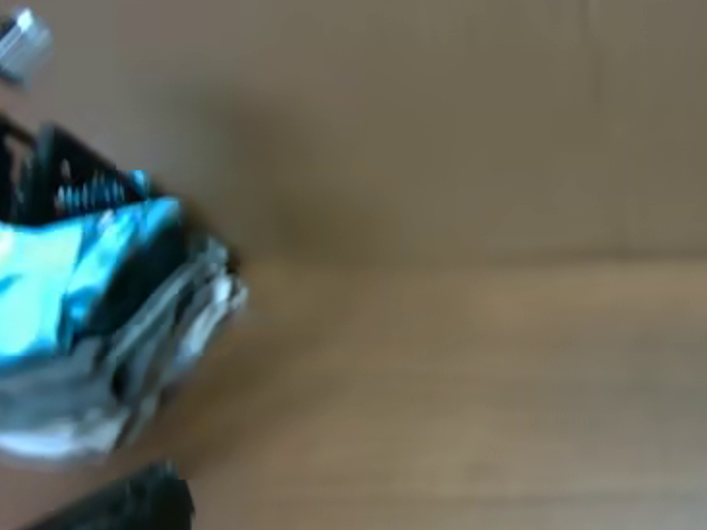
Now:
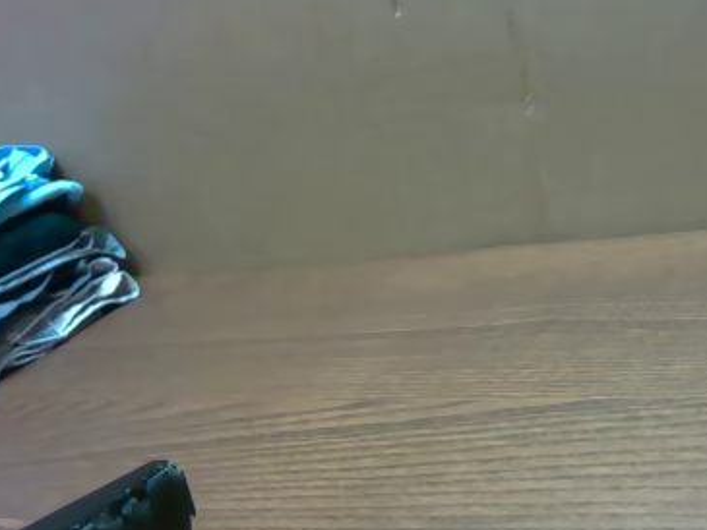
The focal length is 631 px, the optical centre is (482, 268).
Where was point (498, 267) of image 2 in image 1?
[582, 291]
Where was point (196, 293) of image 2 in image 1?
[300, 297]
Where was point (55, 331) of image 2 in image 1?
[189, 348]
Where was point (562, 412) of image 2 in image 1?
[653, 501]
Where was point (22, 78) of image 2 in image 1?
[106, 111]
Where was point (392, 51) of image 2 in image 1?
[473, 97]
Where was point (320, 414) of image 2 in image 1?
[445, 478]
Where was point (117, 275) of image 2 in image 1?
[226, 280]
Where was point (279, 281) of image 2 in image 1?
[375, 287]
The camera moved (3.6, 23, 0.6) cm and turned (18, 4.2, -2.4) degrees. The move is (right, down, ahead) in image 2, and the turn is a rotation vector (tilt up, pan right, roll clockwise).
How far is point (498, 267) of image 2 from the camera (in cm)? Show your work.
In image 1: (582, 291)
Lens distortion: small
Corrected for the turn = (582, 291) rotated by (-18, -4.2, 2.4) degrees = (534, 501)
Shift in y = 501 - 267 = 234 px
Pixels from centre = 501 - 268 = 233 px
Depth = (focal length × move down - pixels from centre × move ahead) / shift = (631 × 23 - 233 × 0.6) / 234 = (14513 - 139.8) / 234 = 14373.2 / 234 = 61.4 cm
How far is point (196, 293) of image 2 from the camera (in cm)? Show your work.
In image 1: (300, 297)
Lens distortion: small
Corrected for the turn = (300, 297) rotated by (-18, -4.2, 2.4) degrees = (229, 499)
Shift in y = 499 - 293 = 206 px
Pixels from centre = 499 - 268 = 231 px
Depth = (focal length × move down - pixels from centre × move ahead) / shift = (631 × 23 - 231 × 0.6) / 206 = (14513 - 138.6) / 206 = 14374.4 / 206 = 69.8 cm
